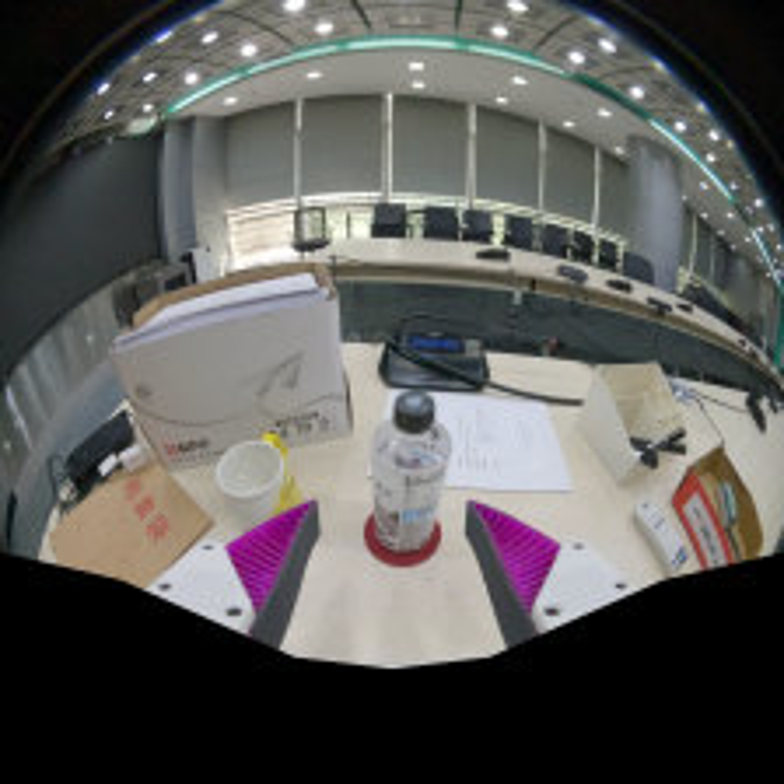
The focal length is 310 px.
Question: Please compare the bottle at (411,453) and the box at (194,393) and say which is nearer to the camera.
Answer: The bottle is nearer the lens.

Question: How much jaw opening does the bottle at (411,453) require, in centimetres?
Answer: That'd be about 5.9 centimetres.

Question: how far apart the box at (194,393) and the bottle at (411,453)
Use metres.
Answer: 0.281 metres

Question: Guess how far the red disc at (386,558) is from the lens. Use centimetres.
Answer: It's about 30.1 centimetres away.

